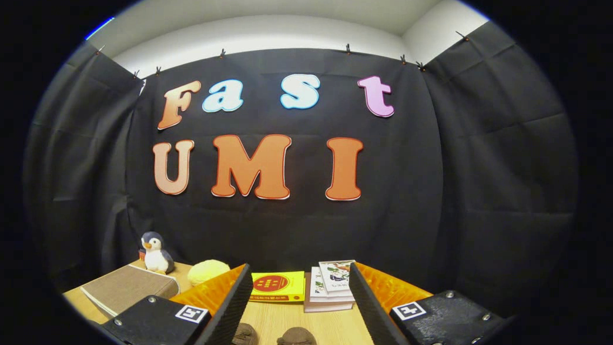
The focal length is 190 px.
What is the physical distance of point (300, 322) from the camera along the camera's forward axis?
38.0 cm

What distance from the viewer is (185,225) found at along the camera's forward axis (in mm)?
794

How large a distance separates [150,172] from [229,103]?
634 millimetres

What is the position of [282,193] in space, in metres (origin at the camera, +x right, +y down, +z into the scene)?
(-0.099, 0.099, 0.806)

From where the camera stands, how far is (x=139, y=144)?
852 mm

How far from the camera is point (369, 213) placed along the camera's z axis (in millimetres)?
822

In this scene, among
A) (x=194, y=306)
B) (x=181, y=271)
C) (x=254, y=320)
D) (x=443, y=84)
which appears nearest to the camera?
(x=194, y=306)

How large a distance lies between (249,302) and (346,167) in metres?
0.721

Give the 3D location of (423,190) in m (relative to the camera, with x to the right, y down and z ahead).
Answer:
(0.574, 0.090, 0.819)

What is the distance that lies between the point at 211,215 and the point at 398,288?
2.874ft

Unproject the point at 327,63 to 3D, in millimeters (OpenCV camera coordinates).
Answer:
(118, -687, 890)

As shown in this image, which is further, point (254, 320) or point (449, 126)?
point (449, 126)

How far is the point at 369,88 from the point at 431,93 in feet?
1.375

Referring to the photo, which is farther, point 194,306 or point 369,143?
point 369,143

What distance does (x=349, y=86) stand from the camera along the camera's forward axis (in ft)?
2.868

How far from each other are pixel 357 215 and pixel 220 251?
66.8 cm

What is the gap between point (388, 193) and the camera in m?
0.835

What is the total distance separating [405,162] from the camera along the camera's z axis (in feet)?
2.767

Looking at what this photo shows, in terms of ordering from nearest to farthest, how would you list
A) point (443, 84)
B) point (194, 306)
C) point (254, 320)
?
point (194, 306)
point (254, 320)
point (443, 84)

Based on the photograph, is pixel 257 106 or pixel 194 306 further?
pixel 257 106

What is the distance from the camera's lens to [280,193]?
0.805m

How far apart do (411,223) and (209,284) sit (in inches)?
36.83

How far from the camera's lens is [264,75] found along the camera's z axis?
87.6cm
